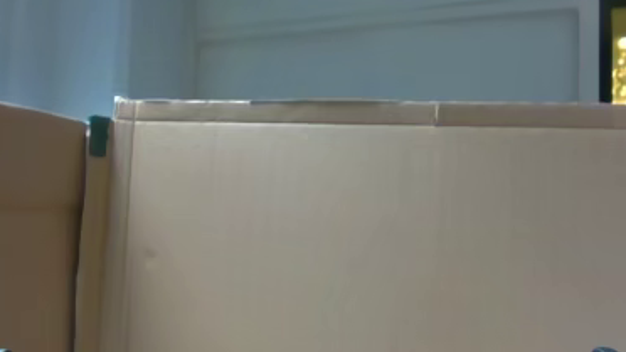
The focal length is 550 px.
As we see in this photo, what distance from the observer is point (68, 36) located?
2.523 meters

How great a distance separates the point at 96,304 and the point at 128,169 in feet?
0.703

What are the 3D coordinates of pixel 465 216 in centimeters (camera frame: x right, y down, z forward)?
(20.4, 5.4, 73.3)

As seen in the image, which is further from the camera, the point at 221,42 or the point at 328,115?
the point at 221,42

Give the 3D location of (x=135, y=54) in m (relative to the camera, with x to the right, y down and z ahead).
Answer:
(-0.808, -0.551, 2.485)

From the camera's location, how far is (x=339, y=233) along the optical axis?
781mm

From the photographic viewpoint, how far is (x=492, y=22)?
7.795ft

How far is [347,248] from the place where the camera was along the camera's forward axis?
0.776 m

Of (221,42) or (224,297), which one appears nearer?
(224,297)

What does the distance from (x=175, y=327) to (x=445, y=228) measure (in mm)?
439

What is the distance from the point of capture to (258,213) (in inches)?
32.17

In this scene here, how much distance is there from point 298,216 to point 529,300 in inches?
13.06

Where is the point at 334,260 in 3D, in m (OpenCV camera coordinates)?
(0.030, 0.120, 0.781)

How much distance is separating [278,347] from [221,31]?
2290 mm

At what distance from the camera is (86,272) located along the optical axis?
81.3 cm

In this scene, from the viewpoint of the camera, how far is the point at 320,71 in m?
2.625

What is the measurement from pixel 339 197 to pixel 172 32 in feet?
7.186

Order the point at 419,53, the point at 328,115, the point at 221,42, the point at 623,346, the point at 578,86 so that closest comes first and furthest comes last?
1. the point at 623,346
2. the point at 328,115
3. the point at 578,86
4. the point at 419,53
5. the point at 221,42

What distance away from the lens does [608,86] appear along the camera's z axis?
222.2 centimetres

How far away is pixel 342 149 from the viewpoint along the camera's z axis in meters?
0.787

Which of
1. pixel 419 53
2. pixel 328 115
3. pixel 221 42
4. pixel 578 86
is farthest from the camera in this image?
pixel 221 42

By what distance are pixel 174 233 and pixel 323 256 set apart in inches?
9.62
